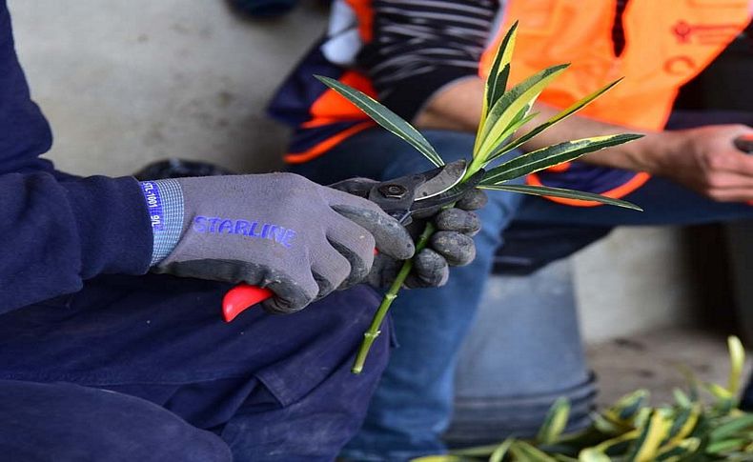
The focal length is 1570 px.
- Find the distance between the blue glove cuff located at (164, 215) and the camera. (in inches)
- 45 in.
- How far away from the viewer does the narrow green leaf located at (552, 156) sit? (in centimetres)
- 119 cm.
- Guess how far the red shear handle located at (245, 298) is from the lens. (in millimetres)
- 1131 mm.
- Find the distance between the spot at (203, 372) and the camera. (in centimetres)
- 128 cm.
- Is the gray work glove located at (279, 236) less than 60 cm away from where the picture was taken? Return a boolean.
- False
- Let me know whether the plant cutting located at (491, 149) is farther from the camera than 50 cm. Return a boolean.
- True
